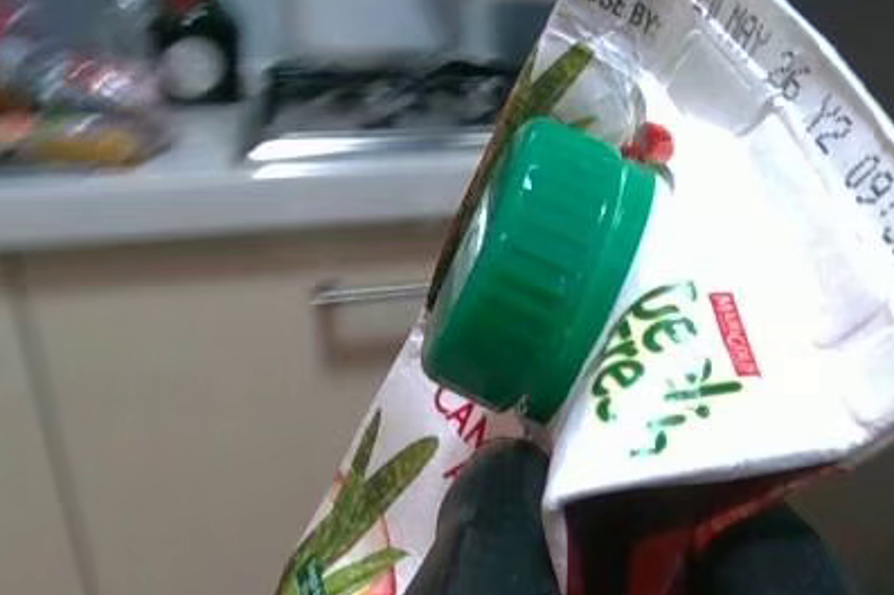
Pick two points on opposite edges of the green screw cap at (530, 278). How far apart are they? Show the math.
True size ≈ 2.7 cm
Edge pixels: (467, 396), (605, 143)
Apparent size = √((605 - 467)² + (396 - 143)²) = 288 px
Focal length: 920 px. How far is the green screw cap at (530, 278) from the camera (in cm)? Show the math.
Distance from the camera = focal length · true size / apparent size = 920 · 2.7 / 288 = 8.6 cm
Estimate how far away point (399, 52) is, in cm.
86.7
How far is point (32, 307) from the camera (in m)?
0.582
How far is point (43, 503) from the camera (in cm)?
64.4
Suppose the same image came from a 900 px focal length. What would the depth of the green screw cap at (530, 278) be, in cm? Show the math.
Distance from the camera = focal length · true size / apparent size = 900 · 2.7 / 288 = 8.4 cm
